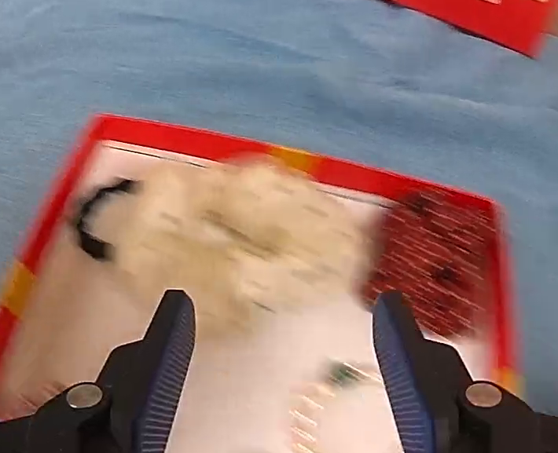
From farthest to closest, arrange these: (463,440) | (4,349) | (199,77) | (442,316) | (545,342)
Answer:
(199,77)
(545,342)
(442,316)
(4,349)
(463,440)

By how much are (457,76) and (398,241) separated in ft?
0.701

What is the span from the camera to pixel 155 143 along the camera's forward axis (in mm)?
291

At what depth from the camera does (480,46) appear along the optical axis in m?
0.426

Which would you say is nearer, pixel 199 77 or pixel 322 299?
pixel 322 299

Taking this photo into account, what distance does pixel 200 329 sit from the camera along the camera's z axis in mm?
229

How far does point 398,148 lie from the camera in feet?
1.097

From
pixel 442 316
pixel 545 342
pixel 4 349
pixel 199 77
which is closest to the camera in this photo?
pixel 4 349

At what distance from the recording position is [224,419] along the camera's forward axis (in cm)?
22.2

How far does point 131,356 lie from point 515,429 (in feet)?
0.238

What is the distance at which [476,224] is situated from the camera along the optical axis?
271mm

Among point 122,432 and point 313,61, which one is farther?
point 313,61

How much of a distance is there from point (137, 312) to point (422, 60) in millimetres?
313

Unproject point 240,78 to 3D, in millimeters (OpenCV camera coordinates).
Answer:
(-29, -107, 340)

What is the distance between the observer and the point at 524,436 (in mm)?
66

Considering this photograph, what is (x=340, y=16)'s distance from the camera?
411 millimetres

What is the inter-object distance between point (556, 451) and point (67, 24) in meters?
0.426

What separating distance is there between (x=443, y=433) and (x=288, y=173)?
0.667 ft

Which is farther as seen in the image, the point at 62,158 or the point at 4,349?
the point at 62,158

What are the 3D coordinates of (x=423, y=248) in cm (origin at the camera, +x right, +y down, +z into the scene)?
(7.8, 1.3, 25.6)

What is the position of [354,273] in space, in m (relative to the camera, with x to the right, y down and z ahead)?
(0.041, 0.026, 0.264)

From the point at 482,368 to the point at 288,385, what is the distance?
0.110 m

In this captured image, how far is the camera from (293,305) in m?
0.257
